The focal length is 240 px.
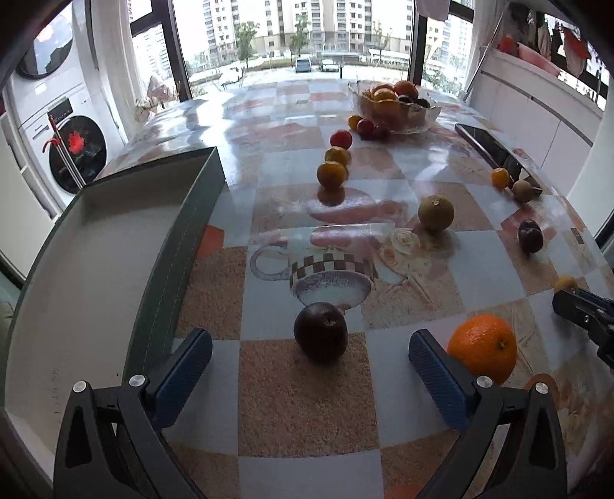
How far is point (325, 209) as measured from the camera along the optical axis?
17.2 centimetres

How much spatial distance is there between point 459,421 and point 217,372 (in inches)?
4.37

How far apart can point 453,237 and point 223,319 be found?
0.541ft

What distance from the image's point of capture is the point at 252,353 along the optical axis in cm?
11.3

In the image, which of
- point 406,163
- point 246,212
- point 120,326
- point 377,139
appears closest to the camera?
point 120,326

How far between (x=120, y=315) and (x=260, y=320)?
0.104 m

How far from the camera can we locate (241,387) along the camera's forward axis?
0.336 ft

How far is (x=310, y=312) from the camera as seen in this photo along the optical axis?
101 mm

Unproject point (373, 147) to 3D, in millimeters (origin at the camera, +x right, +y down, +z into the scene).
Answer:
(70, -125, 229)

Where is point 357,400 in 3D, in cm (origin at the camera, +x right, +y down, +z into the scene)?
(2.3, 6.5, 9.7)

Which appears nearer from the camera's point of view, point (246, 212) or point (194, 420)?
point (194, 420)

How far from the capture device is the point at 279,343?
116 millimetres

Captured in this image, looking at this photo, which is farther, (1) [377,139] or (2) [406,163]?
(1) [377,139]

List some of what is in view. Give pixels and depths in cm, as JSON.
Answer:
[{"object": "dark plum", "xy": [321, 332], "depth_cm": 9.6}]

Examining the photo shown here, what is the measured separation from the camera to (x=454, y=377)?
67mm

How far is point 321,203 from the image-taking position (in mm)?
176

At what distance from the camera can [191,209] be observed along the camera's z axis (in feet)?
0.457

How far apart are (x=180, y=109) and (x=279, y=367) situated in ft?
1.927
